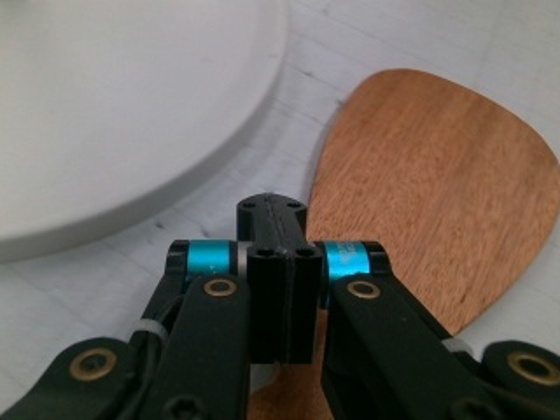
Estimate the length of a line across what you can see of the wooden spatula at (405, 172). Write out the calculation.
True size ≈ 7.6 cm
Opposite edges: (333, 126), (533, 256)
Size in pixels = √((533 - 333)² + (256 - 126)²) = 239 px
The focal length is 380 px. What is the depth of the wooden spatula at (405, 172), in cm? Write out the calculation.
Distance = focal length × true size / size in pixels = 380 × 7.6 / 239 = 12.1 cm
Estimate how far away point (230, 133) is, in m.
0.118
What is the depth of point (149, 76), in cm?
12.5
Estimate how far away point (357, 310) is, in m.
0.063
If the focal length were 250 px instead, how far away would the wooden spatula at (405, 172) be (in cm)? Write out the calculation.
Distance = focal length × true size / size in pixels = 250 × 7.6 / 239 = 7.9 cm
